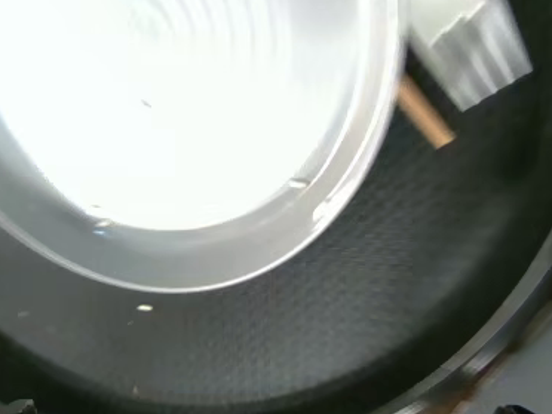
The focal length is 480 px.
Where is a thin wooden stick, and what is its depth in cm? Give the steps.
Location: (420, 112)
Edge pixels: (400, 86), (444, 142)
Size in the image = sqrt((444 - 400)^2 + (142 - 86)^2) = 71 px
Actual size: about 2.5 cm
Distance = focal length * actual size / size in the image = 480 * 2.5 / 71 = 16.9 cm
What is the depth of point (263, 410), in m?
0.22
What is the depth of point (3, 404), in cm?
24.8
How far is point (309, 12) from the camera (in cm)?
16.1
